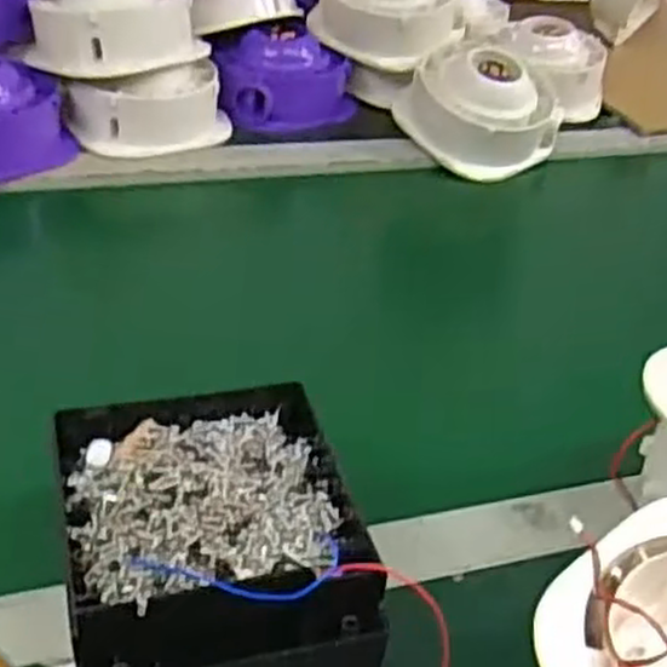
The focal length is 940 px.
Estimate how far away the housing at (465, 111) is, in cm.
87.8
